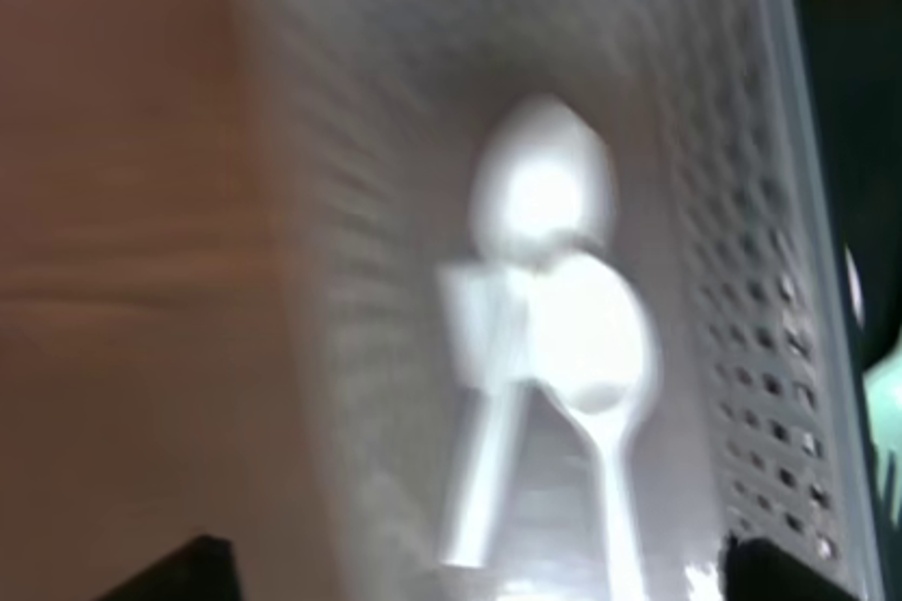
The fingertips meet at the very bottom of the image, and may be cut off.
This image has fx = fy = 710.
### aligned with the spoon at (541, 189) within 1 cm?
No

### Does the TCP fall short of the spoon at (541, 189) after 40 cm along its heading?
No

